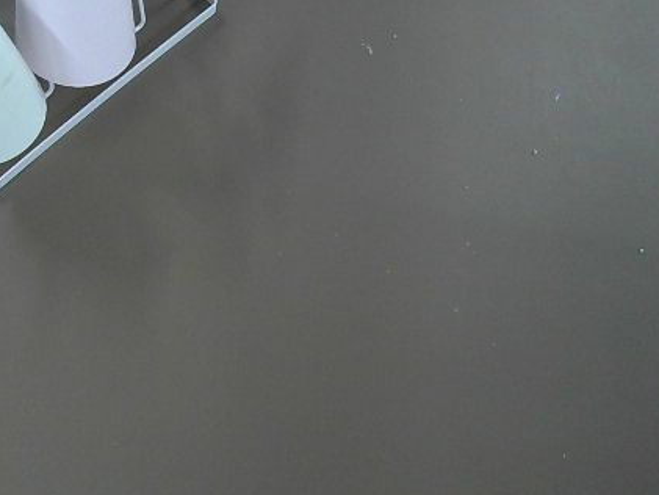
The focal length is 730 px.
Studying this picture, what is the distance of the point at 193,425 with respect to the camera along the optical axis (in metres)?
0.511

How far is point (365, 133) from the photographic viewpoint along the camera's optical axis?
584 millimetres

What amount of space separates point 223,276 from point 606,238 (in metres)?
0.314

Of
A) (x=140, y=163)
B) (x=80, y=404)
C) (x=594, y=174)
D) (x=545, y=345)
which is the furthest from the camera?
(x=594, y=174)

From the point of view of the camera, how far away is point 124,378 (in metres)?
0.507

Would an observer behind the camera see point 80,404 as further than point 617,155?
No

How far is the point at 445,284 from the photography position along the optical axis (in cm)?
57.4

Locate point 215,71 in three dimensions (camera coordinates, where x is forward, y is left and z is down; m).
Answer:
(0.566, 0.090, -0.139)

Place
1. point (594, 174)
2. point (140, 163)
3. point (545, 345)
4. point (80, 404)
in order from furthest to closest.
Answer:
point (594, 174), point (545, 345), point (140, 163), point (80, 404)

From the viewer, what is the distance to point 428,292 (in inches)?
22.42

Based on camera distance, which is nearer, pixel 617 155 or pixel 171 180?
pixel 171 180

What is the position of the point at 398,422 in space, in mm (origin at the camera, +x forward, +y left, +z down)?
(545, -50, 128)

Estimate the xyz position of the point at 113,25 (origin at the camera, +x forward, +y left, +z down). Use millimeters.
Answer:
(430, 131, -134)

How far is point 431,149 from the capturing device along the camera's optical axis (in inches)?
23.38

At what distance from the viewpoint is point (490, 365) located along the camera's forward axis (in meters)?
0.569

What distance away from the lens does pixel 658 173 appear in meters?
0.635

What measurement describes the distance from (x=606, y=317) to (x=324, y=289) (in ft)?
0.751

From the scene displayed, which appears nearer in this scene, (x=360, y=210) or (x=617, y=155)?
(x=360, y=210)

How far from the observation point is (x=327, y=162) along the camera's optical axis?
57.2 centimetres

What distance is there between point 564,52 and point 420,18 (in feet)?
0.425

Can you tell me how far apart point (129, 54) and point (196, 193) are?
0.121m

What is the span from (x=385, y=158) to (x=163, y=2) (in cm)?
21.6
